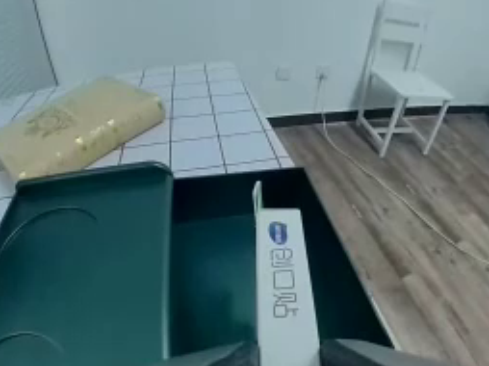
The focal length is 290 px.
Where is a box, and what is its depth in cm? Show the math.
Location: (287, 332)
Endpoints: (256, 327), (316, 324)
Size in the image = sqrt((316 - 256)^2 + (327 - 324)^2) = 60 px
Physical size ≈ 2.2 cm
Depth = focal length * physical size / size in the image = 290 * 2.2 / 60 = 10.6 cm
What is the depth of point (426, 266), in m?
1.268
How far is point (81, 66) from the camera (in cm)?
108.1
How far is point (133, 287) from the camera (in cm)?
16.0
